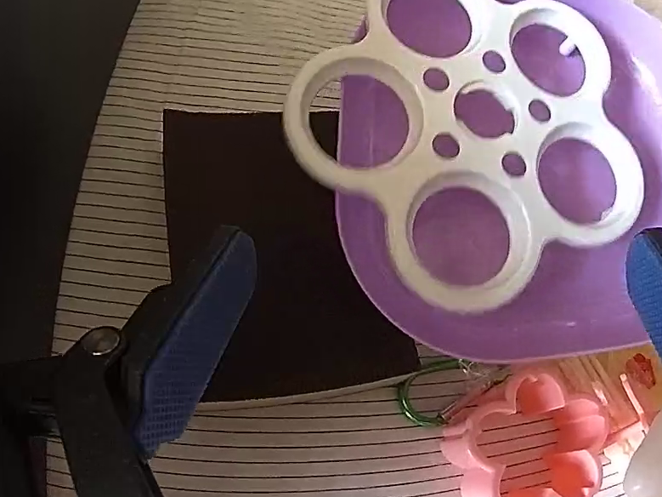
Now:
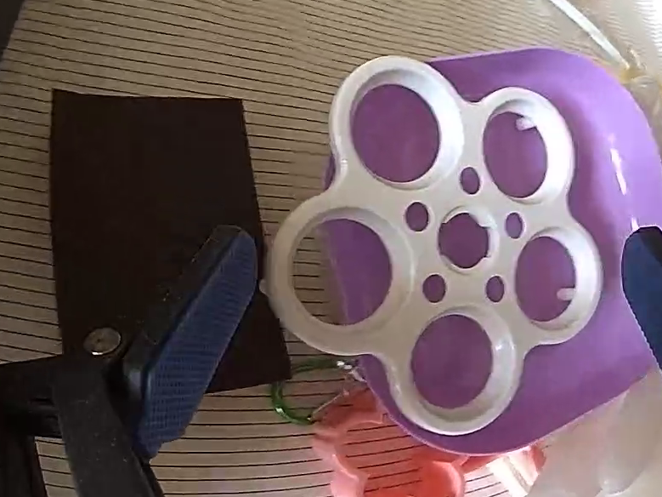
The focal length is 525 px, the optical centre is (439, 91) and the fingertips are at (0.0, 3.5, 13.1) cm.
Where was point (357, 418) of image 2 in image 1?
[484, 412]
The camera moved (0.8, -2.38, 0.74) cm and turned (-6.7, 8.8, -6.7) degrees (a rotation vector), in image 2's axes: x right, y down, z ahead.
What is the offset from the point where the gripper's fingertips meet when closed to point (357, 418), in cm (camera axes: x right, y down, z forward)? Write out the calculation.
Same point in image 1: (484, 412)
Lens distortion: too large to triangulate
Estimated depth ≈ 14.6 cm
Right of the camera ≈ -2.7 cm
Down from the camera ≈ 10.6 cm
From the fingertips = (right, down, depth) − fingertips = (-2.7, 10.6, 14.6) − (0.0, 3.5, 13.1) = (-2.7, 7.1, 1.5) cm
Is that point where the fingertips would close? no
